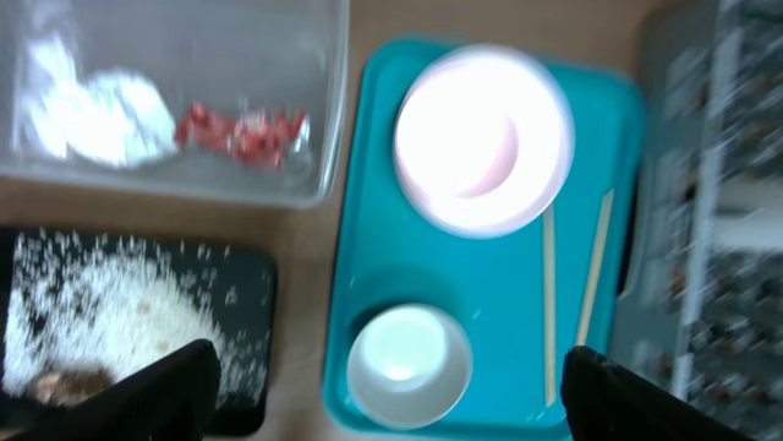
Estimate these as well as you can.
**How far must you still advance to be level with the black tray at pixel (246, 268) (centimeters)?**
27.1

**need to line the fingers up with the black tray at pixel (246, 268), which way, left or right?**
left

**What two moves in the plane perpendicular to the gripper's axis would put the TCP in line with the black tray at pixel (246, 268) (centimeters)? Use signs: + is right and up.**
(-14.9, -14.9)

